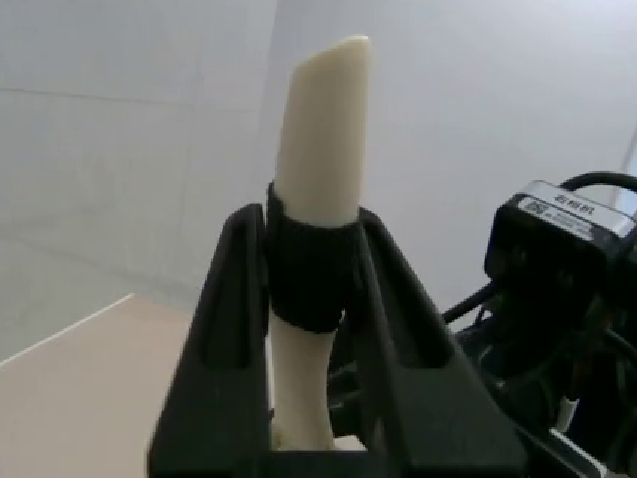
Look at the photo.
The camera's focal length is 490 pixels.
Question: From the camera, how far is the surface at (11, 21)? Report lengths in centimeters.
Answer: 61 cm

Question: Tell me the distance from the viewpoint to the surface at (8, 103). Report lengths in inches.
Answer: 25 in

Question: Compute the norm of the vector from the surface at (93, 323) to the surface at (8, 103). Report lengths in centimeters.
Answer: 46 cm

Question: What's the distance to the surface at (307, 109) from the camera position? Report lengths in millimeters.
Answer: 104 mm

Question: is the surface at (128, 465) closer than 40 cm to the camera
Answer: no

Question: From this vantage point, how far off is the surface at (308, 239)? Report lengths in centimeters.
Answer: 11 cm

